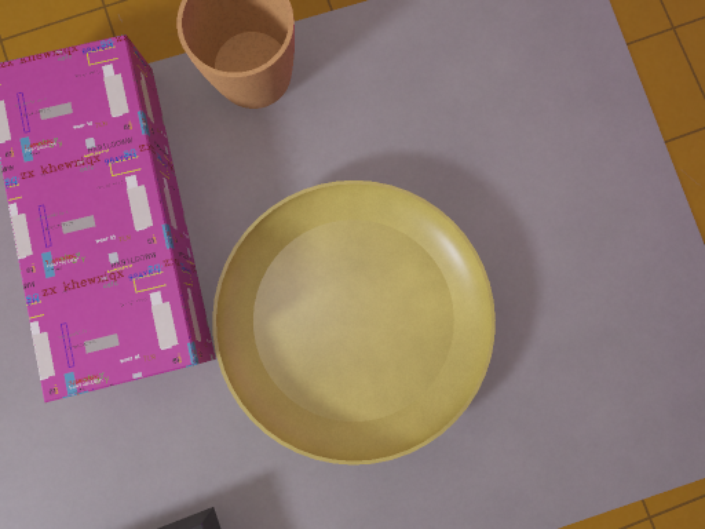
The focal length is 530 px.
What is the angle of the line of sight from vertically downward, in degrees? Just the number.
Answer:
6
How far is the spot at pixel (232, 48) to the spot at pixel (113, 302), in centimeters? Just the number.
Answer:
14.1
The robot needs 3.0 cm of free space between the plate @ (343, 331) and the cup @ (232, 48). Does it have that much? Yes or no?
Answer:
Yes
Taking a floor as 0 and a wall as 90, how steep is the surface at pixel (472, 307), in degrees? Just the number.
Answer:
38
